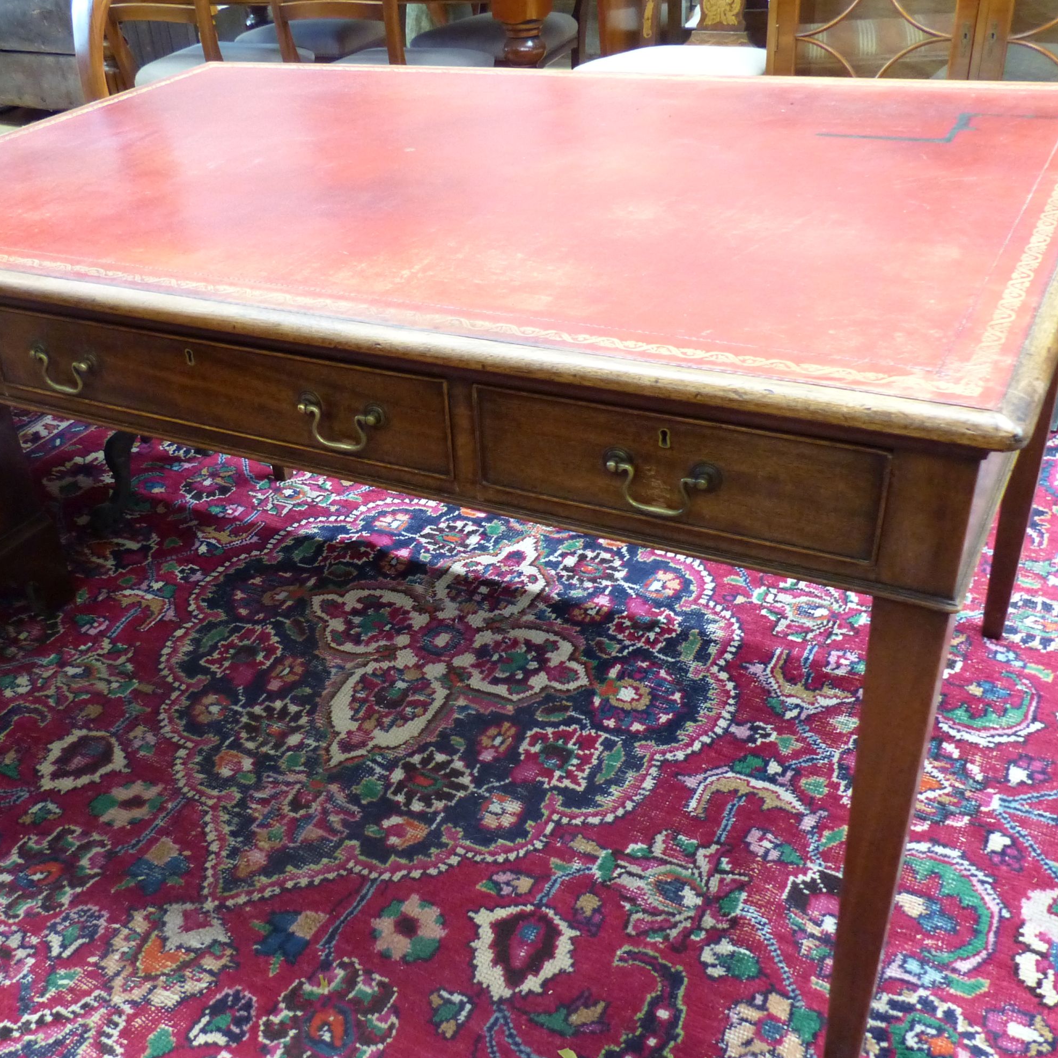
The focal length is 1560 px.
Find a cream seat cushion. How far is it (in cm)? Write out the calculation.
Position in the image: (683, 60)
Endpoints: (577, 65), (765, 59)
Span in pixels = sqrt((765 - 577)^2 + (65 - 59)^2) = 188 px
Actual span: about 41.2 cm
Distance = focal length * actual span / span in pixels = 1560 * 41.2 / 188 = 341.9 cm
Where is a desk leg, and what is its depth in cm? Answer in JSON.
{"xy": [879, 815], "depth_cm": 157.8}
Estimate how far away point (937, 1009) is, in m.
1.862
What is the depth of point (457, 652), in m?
2.551
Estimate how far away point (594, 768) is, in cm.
226.2
